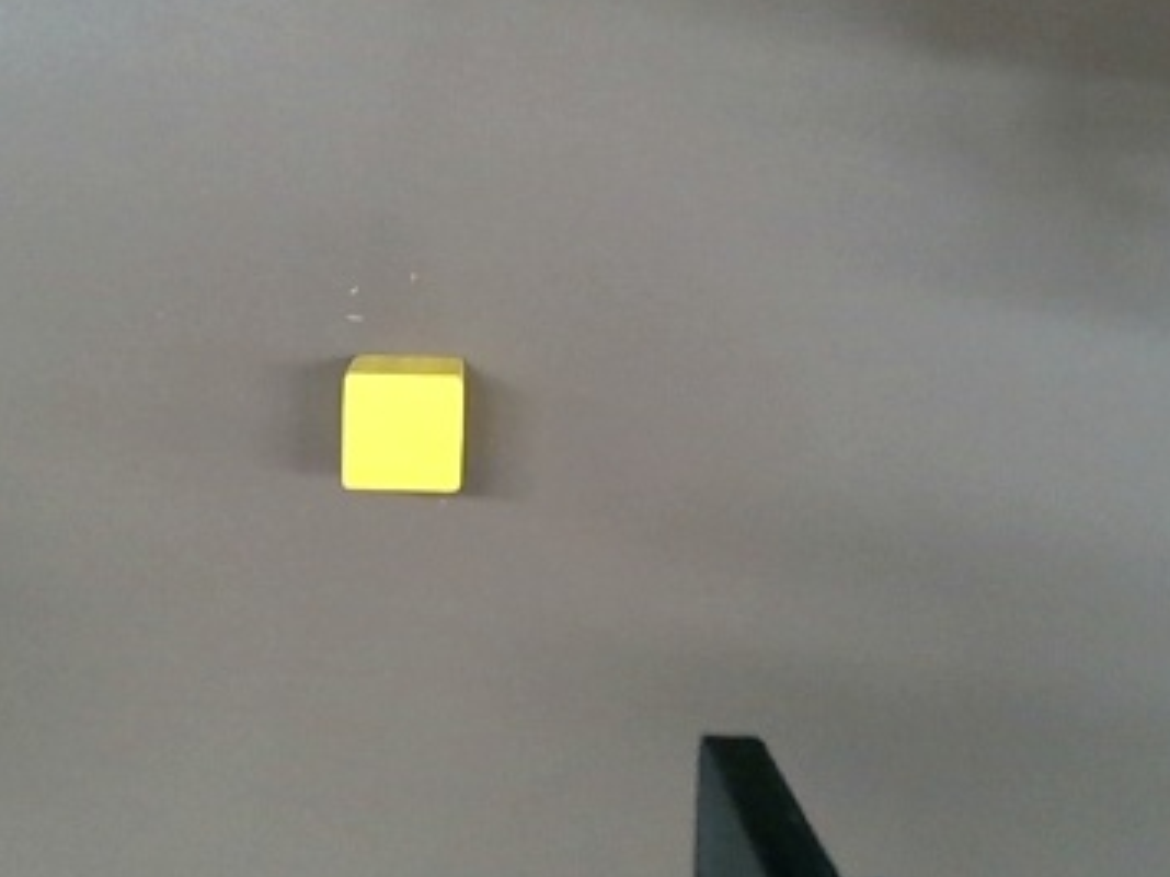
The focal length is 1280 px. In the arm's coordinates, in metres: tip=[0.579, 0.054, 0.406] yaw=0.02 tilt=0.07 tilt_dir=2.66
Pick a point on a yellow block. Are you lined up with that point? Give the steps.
Yellow block: at (399, 395)
Going straight down, the gripper lands at: (437, 374)
Offset right in the picture ≈ -0.016 m
Offset up in the picture ≈ -0.009 m
Picture right, in the arm's axes = (cos(yaw), sin(yaw)) = (cos(0.02), sin(0.02)) = (1.000, 0.020)
Picture up, in the arm's axes = (-sin(yaw), cos(yaw)) = (-0.020, 1.000)
Move = offset right · picture right + offset up · picture up = -0.016 · (1.000, 0.020) + (-0.009) · (-0.020, 1.000) = (-0.016, -0.009) m
Goal = tip + move = (0.579, 0.054) + (-0.016, -0.009) = (0.563, 0.045) m
Length of the move = √((-0.016)² + (-0.009)²) = 0.018 m
Lined up (within 0.02 m)? 0.018 < 0.02, so yes
